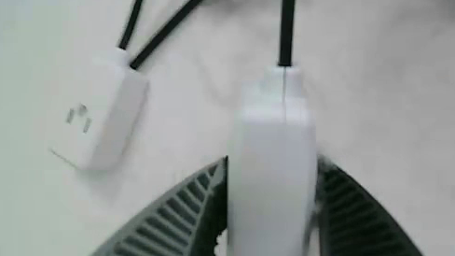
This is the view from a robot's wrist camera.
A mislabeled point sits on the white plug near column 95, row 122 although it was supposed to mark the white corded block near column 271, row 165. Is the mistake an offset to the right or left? left
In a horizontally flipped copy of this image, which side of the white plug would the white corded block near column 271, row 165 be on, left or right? left
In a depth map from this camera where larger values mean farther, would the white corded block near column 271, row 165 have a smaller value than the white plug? yes
